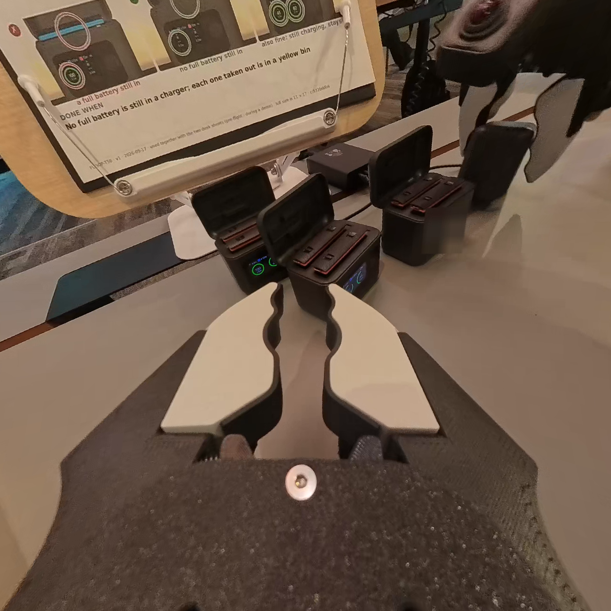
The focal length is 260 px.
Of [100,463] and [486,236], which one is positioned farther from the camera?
[486,236]

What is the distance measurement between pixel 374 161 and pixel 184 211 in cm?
32.1

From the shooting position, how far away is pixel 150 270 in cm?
32.3

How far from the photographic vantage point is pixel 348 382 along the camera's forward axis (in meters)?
0.074

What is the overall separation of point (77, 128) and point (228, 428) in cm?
28.0

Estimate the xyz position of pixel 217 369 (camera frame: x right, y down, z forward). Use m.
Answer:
(-0.027, 0.019, 0.077)

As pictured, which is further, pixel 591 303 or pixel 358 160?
pixel 358 160

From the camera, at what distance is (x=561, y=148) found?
0.710 ft

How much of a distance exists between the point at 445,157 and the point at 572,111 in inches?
7.37

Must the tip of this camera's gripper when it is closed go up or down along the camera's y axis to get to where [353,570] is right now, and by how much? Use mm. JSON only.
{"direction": "down", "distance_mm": 50}

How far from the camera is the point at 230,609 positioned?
36 millimetres

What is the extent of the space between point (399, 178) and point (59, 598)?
28.6 cm

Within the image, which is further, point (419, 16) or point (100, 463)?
point (419, 16)

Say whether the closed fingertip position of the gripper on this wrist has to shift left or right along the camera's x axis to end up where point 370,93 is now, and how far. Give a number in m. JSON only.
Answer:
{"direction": "right", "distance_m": 0.064}

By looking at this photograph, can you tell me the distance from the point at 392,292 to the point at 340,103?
18.9cm

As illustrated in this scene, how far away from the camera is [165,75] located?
0.210 m

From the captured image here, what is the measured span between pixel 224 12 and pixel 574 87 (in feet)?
0.899

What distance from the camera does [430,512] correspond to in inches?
1.79

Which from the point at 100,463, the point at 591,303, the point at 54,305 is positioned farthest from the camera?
the point at 54,305

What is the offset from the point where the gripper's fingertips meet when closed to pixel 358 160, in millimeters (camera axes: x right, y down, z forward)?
(75, -191, 211)

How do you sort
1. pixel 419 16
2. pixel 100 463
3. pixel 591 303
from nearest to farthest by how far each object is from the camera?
pixel 100 463 → pixel 591 303 → pixel 419 16

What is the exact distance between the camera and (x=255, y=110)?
9.10 inches

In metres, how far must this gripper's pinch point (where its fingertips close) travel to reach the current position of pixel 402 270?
0.137

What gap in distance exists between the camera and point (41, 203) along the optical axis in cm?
288.7

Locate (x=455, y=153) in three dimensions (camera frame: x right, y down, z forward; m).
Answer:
(0.218, -0.221, 0.372)

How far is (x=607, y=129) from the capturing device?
1.095 ft

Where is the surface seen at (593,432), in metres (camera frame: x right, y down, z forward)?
(0.154, 0.068, 0.137)
